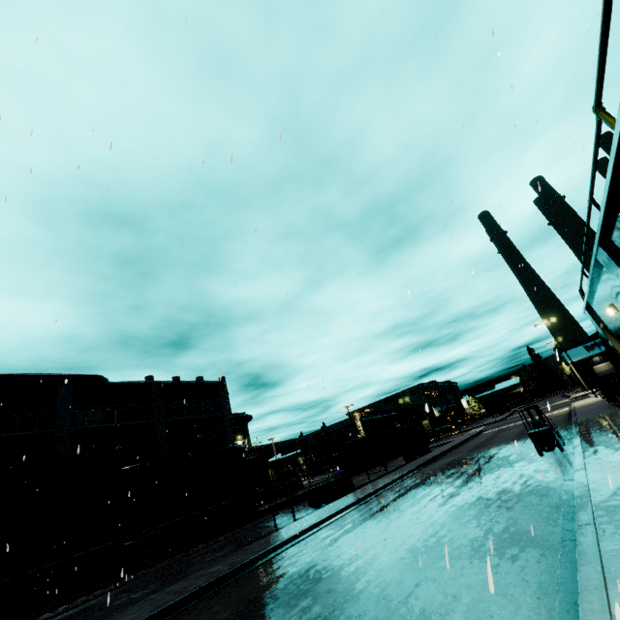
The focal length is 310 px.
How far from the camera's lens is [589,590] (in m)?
4.21

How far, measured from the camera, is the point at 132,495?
88.4ft

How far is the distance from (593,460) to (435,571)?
25.3ft

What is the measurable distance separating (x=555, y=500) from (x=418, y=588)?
5.36 metres

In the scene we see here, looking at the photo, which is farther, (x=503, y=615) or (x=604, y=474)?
(x=604, y=474)

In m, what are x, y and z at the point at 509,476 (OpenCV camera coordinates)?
(8.66, 7.23, 13.48)

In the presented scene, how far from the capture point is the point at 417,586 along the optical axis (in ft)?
21.4

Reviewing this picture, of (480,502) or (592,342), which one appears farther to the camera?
(592,342)

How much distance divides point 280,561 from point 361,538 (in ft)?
10.8

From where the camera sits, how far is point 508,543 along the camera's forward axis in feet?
23.3

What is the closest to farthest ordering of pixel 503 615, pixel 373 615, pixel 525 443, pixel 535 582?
pixel 503 615, pixel 535 582, pixel 373 615, pixel 525 443

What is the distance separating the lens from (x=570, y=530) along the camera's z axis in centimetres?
662

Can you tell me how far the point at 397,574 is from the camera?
7.38m

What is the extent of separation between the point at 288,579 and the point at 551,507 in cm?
790

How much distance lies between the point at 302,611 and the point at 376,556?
289 cm

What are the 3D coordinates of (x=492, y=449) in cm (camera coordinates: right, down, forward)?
(1368, 1048, 2322)

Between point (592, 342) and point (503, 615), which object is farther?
point (592, 342)

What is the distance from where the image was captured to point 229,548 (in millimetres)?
18891

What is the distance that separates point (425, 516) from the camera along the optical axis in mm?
11453

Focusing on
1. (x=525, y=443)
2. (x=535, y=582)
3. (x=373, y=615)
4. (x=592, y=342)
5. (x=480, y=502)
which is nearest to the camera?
(x=535, y=582)

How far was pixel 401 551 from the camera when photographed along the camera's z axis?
8.78 m

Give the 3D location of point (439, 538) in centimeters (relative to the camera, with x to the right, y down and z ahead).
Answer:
(370, 653, 888)

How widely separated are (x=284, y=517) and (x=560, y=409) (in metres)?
38.3
